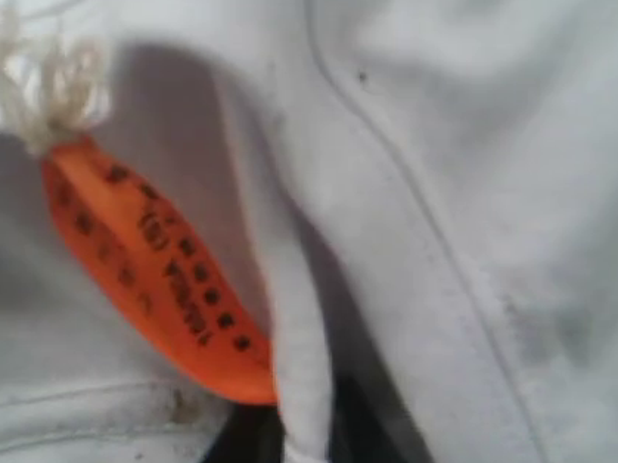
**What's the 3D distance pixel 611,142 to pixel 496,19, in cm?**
2.5

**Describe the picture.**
A blurry close-up shows an orange item with dark printed marks and a pale stringy tuft at one end, lying among folds of light-coloured fabric.

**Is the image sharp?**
No, it's blurry.

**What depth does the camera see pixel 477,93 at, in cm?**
10.7

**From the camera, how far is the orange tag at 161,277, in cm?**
10.0

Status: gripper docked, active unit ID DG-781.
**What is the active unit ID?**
DG-781

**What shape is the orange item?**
It is long and narrow, tapering toward the end where it is tied.

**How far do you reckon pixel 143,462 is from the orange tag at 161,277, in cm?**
4.0

